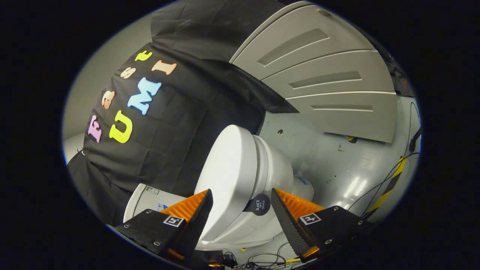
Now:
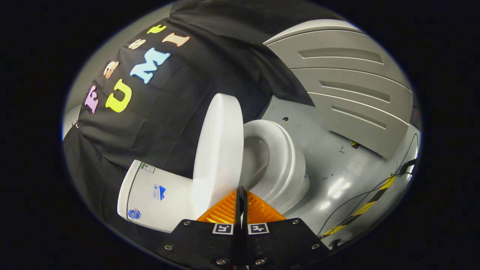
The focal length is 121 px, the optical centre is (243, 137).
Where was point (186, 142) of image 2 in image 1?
[191, 167]
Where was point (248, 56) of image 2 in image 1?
[232, 77]
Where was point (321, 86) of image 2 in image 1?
[293, 89]
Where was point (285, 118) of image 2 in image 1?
[280, 131]
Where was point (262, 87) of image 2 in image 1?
[253, 105]
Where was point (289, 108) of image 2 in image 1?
[282, 120]
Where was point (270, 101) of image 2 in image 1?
[264, 117]
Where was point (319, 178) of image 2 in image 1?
[323, 182]
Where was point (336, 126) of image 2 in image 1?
[326, 125]
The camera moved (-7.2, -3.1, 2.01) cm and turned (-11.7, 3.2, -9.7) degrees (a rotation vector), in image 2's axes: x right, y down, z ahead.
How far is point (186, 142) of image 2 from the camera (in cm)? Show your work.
In image 1: (191, 167)
Lens distortion: too large to triangulate
Depth by eye ~ 111.6 cm
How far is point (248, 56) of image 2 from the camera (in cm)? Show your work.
In image 1: (232, 77)
Lens distortion: too large to triangulate
Depth by eye ~ 84.9 cm
